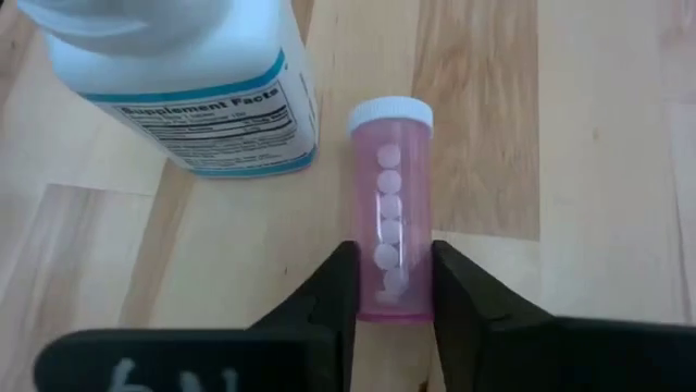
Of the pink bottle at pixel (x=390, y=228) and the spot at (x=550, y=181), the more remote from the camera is the spot at (x=550, y=181).
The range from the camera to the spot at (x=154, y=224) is 0.124 metres.
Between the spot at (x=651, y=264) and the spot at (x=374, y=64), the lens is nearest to the spot at (x=651, y=264).
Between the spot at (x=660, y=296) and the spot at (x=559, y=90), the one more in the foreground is the spot at (x=660, y=296).
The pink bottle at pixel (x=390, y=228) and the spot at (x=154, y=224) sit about 0.086 metres from each other.
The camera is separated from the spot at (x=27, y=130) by 0.139 metres.
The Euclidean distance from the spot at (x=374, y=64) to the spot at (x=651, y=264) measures 0.115 metres.
